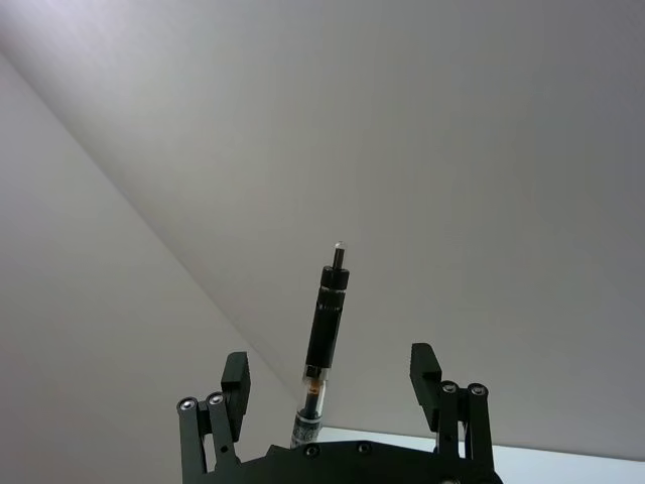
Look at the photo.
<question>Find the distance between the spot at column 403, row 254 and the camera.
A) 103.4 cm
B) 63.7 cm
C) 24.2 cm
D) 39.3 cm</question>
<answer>D</answer>
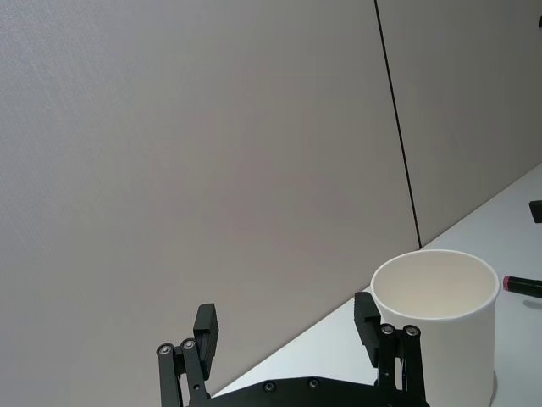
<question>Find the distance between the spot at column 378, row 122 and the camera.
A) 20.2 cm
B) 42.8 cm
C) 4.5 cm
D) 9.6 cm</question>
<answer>B</answer>
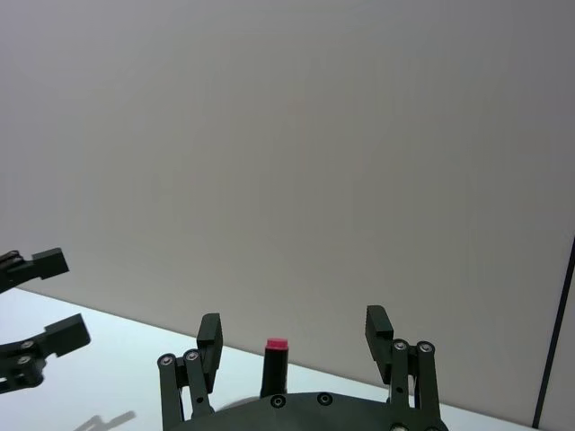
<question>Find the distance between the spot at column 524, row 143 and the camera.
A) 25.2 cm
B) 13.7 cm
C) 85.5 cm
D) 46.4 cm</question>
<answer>A</answer>
